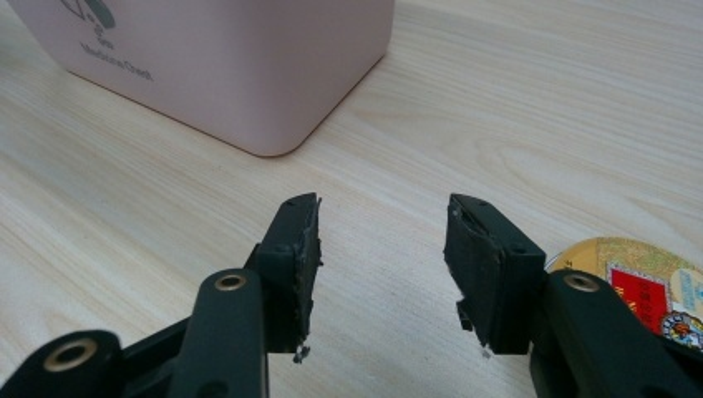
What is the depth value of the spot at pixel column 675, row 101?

About 23.6cm.

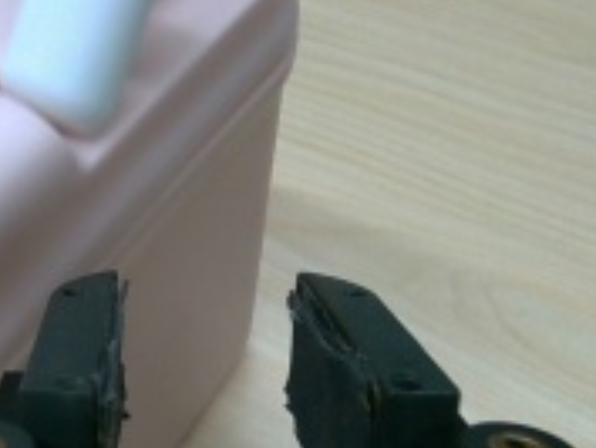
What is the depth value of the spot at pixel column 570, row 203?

About 32.4cm.

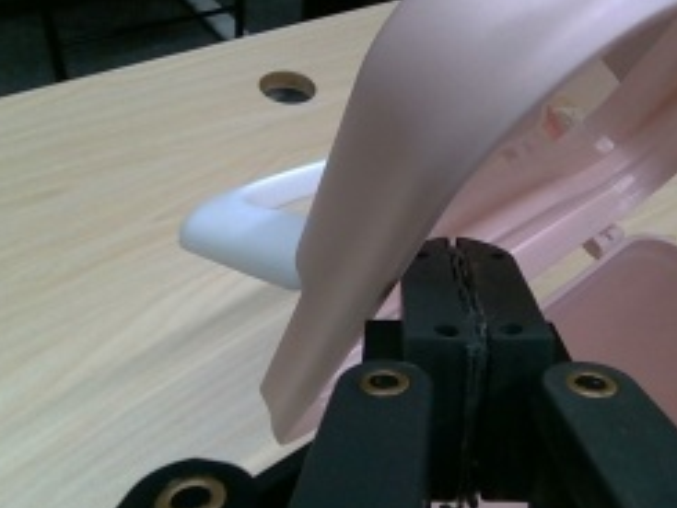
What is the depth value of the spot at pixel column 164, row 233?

About 40.7cm.

